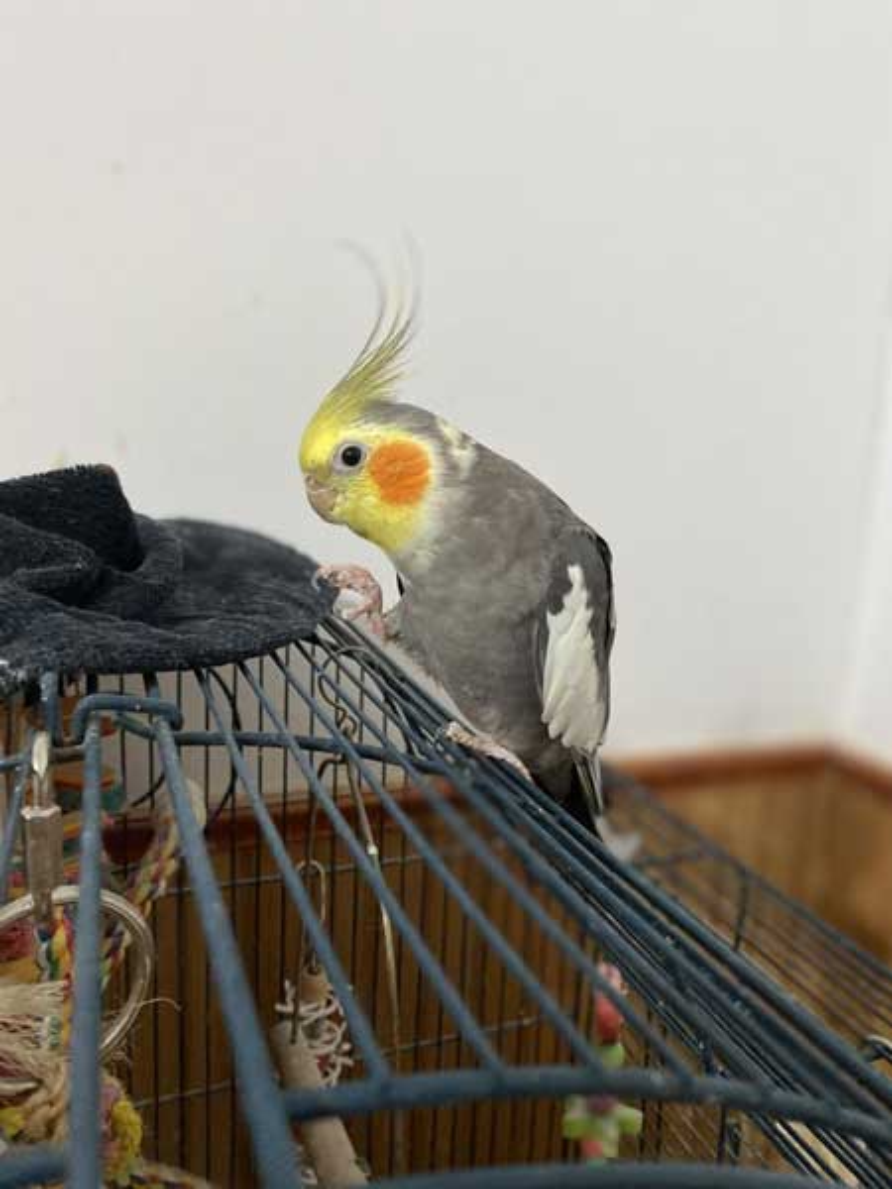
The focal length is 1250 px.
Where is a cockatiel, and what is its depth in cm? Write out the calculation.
Location: (470, 571)
Opposite edges: (347, 373), (601, 813)
Apparent size = sqrt((601 - 347)^2 + (813 - 373)^2) = 508 px
Actual size ≈ 13.5 cm
Distance = focal length * actual size / apparent size = 1250 * 13.5 / 508 = 33.2 cm
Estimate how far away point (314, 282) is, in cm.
39.5
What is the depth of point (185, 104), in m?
0.375
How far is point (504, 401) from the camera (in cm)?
41.1
